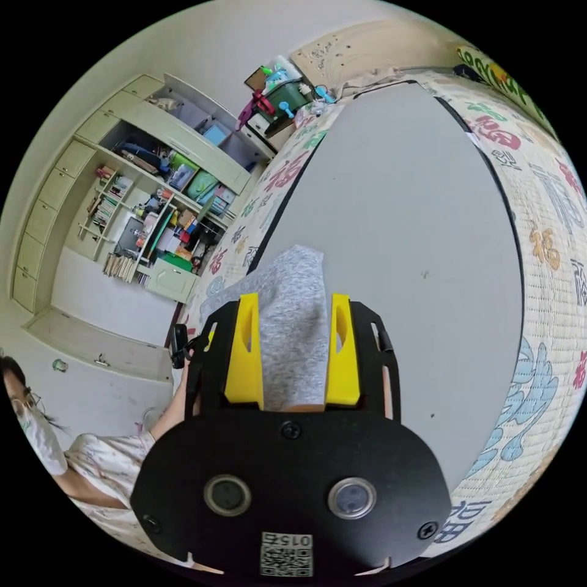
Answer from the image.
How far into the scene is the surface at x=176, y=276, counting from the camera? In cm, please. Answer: 258.1 cm.
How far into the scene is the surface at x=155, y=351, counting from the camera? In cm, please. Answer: 292.3 cm.
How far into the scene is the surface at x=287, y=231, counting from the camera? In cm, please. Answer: 48.8 cm.
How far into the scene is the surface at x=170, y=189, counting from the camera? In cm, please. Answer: 202.2 cm.
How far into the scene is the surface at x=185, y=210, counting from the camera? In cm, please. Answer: 242.2 cm.
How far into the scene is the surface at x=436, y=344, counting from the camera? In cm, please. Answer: 17.1 cm.
